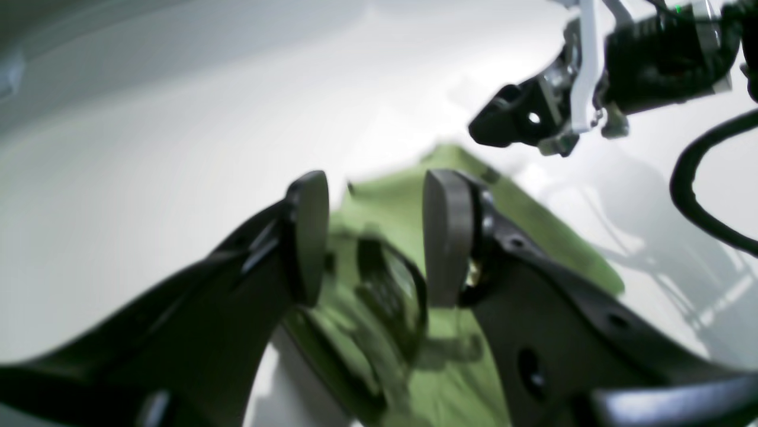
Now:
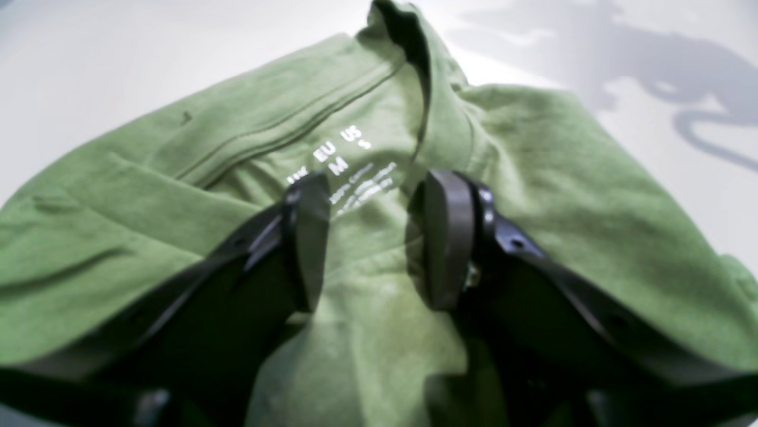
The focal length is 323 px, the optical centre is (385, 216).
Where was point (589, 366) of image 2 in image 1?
on the gripper
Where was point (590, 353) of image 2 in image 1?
on the gripper
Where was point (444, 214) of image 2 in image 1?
on the gripper
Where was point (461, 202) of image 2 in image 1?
moved
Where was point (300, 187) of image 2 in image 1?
on the gripper
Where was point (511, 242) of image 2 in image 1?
on the gripper
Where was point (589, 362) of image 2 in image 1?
on the gripper
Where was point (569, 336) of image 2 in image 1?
on the gripper
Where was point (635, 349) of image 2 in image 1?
on the gripper
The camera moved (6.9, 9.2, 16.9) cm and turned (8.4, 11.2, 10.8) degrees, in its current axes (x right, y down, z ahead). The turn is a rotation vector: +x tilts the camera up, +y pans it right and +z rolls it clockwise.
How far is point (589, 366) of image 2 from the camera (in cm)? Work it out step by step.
Match in image 1: it moves with the camera, so can't triangulate
Depth by eye ≈ 5.8 cm
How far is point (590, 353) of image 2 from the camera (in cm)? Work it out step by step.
Match in image 1: it moves with the camera, so can't triangulate
Depth by eye ≈ 5.7 cm
